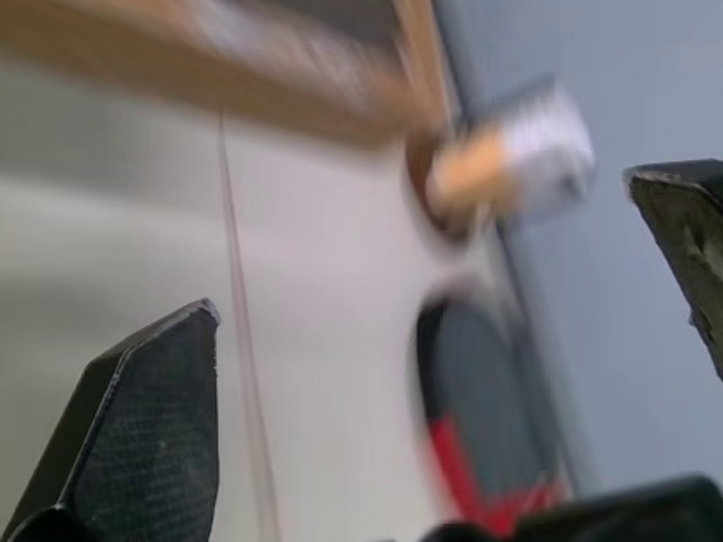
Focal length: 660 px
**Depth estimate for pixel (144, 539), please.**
3.0 inches

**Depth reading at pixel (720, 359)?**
3.6 inches

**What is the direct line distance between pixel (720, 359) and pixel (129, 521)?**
3.1 inches

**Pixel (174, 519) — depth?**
3.3 inches

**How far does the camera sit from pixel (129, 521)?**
3.0 inches

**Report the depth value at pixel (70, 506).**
2.7 inches

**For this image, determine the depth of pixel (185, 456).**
3.6 inches

